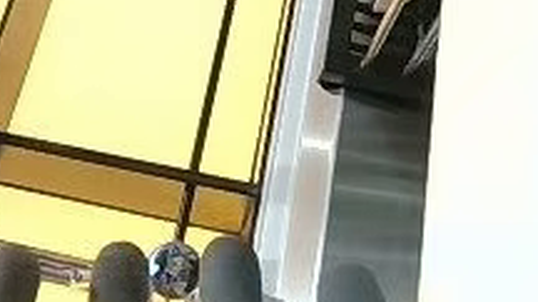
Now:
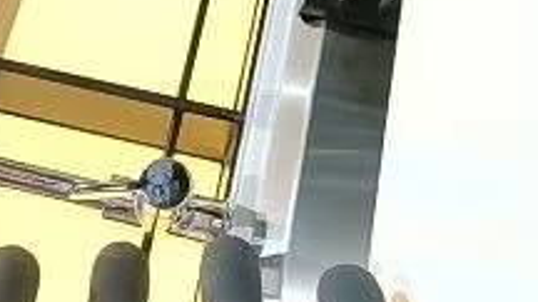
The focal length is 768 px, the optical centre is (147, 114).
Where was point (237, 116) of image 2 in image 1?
[254, 189]
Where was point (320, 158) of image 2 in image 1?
[343, 243]
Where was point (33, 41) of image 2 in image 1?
[38, 114]
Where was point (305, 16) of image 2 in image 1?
[323, 82]
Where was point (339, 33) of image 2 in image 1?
[360, 102]
